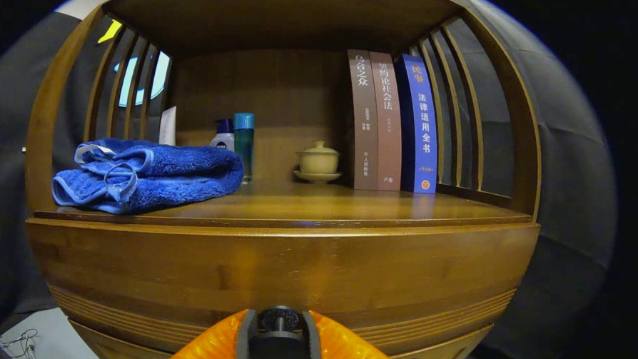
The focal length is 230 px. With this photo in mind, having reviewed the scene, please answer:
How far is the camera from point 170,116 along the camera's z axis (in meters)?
0.356

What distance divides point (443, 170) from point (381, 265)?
0.302 metres

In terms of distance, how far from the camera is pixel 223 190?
23.4 cm

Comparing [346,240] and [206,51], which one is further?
[206,51]

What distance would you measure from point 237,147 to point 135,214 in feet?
0.905

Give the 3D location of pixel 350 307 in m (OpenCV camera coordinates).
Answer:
(0.024, 0.095, 0.131)

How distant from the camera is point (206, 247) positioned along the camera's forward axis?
0.390 ft

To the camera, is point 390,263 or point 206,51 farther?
point 206,51

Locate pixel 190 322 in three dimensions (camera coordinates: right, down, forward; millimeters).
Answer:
(-86, 110, 113)

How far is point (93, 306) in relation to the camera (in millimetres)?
96

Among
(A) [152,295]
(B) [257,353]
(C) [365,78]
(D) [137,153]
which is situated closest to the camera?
(B) [257,353]

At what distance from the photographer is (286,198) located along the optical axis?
0.759ft

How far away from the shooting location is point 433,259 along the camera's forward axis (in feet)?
0.459

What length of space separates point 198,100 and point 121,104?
0.193 metres

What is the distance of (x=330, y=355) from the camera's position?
7.3 centimetres

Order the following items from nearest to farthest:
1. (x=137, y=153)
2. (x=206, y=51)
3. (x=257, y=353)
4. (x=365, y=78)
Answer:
1. (x=257, y=353)
2. (x=137, y=153)
3. (x=365, y=78)
4. (x=206, y=51)

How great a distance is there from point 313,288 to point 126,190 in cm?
14.3

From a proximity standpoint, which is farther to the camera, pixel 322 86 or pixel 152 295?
pixel 322 86

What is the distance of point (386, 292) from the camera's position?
13.5 cm

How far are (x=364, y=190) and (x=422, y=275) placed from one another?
0.622 feet

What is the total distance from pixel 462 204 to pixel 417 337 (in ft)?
0.571

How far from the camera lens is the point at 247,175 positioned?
0.401 m

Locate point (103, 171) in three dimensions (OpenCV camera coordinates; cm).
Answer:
(-18.2, -1.9, 13.8)
